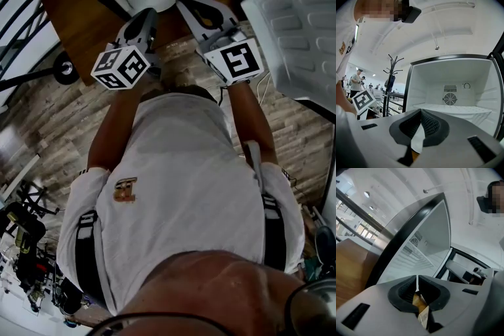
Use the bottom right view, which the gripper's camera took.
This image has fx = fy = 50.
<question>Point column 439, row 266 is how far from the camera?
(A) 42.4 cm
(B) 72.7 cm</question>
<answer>A</answer>
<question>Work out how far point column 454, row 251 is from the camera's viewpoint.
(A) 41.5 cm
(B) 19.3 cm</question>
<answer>A</answer>
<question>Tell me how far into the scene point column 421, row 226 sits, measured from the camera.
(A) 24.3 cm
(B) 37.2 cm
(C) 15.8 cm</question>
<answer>B</answer>
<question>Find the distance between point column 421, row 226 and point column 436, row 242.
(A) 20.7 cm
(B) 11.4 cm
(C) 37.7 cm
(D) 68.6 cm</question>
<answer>A</answer>
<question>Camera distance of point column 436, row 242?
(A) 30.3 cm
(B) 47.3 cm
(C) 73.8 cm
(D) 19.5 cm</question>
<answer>B</answer>
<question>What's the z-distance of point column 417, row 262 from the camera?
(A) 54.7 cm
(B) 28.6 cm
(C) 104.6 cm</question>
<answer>A</answer>
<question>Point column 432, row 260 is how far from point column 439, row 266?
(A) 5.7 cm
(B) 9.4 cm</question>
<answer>B</answer>
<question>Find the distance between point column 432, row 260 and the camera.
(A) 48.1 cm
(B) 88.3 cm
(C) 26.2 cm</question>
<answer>A</answer>
